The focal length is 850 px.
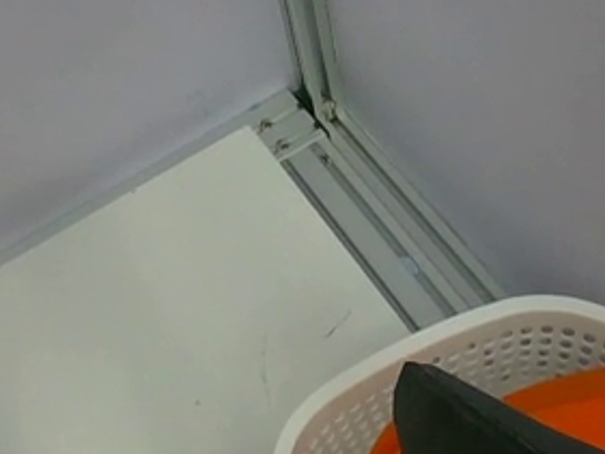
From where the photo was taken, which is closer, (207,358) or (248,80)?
(207,358)

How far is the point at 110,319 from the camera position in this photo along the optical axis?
66.6 cm

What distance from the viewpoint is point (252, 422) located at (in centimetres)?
60.2

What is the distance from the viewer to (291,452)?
0.496 meters

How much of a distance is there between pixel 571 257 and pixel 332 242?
7.29 inches

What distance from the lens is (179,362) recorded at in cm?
63.6

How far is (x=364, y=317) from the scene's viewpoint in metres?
0.636

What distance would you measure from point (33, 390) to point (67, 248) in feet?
0.437

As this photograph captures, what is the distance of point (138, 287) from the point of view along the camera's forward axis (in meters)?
0.678

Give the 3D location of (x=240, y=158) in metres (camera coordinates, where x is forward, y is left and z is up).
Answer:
(0.738, 0.056, 0.060)

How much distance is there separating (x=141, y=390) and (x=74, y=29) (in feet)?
0.907

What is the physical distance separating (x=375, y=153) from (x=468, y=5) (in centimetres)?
24.4

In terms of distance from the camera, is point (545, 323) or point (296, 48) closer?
point (545, 323)

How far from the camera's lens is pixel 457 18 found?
20.71 inches

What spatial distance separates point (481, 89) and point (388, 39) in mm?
107

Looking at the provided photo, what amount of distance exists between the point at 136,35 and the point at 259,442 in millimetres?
323

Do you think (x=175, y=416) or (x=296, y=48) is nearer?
(x=175, y=416)

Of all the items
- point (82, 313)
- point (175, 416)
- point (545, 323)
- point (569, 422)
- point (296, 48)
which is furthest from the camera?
point (296, 48)

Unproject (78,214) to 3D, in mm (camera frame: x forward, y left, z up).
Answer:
(731, 199, 12)

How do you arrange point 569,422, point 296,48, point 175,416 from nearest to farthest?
point 569,422
point 175,416
point 296,48

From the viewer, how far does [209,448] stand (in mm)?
594

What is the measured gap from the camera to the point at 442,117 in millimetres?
619

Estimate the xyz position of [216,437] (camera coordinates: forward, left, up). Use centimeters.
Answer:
(59.8, 6.2, -15.2)
